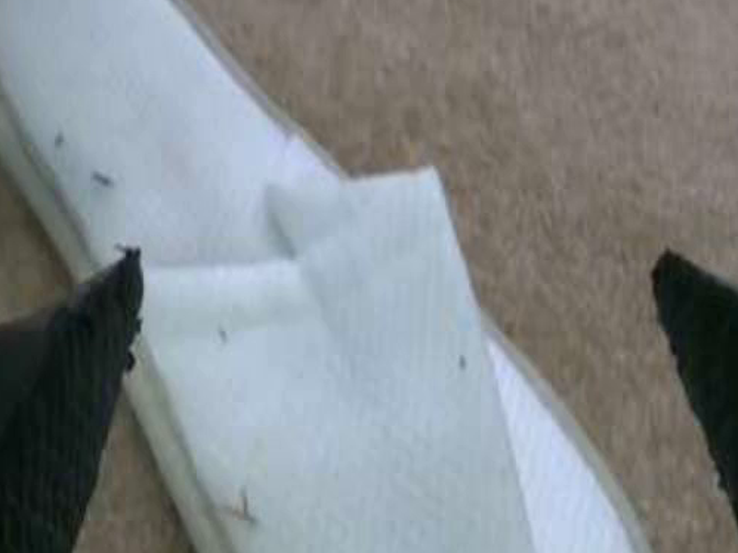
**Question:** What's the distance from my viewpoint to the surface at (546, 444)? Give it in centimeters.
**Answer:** 22 centimeters

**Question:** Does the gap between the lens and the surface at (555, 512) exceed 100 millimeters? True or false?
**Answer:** True

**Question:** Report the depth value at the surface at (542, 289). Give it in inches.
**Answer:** 11 inches

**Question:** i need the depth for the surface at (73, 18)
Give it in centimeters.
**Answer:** 26 centimeters

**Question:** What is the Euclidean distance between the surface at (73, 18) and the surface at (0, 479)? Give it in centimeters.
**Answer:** 21 centimeters

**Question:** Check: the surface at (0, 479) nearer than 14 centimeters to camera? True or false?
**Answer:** True

